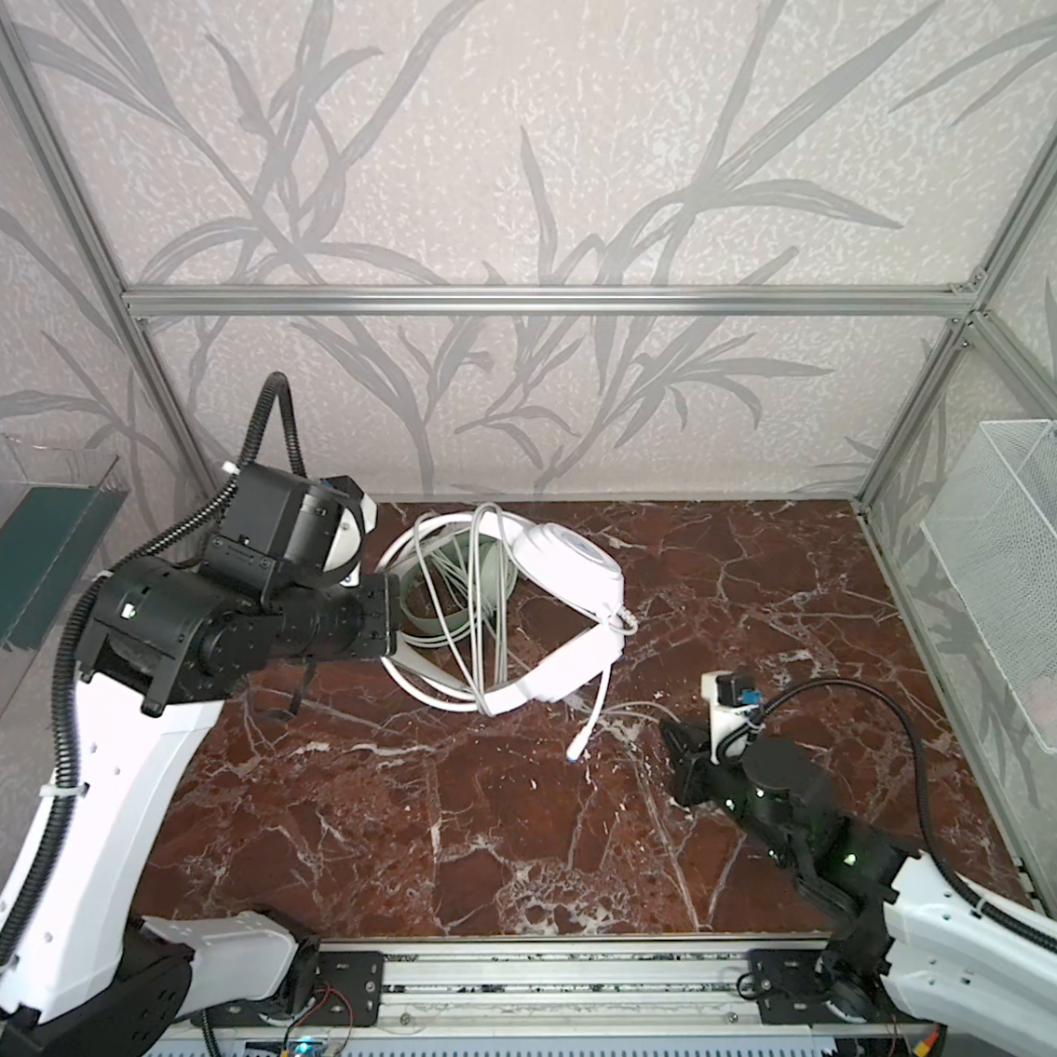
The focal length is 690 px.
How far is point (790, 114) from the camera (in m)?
0.81
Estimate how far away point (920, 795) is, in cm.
89.7
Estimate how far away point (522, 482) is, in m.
1.26
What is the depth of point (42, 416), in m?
0.83
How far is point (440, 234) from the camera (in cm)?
91.3
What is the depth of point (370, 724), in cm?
95.9
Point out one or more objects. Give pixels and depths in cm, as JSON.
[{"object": "aluminium frame crossbar", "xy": [909, 300], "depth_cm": 96.5}]
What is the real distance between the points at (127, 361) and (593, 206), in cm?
70.3
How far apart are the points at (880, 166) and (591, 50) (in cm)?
39.0
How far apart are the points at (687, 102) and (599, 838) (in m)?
0.89
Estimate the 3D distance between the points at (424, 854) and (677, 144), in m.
0.93
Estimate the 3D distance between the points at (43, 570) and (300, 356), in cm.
52.6
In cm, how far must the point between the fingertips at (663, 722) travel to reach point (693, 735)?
7.4
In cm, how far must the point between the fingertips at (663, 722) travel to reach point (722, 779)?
12.2
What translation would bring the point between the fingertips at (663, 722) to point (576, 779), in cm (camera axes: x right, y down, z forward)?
-9.4, 10.0, 9.7
